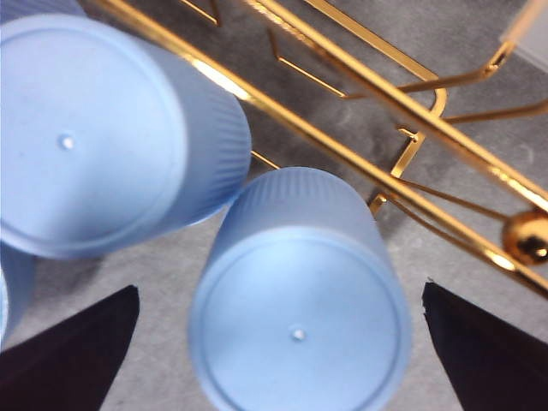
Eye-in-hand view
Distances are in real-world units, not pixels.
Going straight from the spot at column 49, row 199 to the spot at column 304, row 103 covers 16.1cm.
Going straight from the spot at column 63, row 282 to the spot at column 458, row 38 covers 28.1cm.
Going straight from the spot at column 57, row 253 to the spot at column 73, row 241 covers 0.5cm.
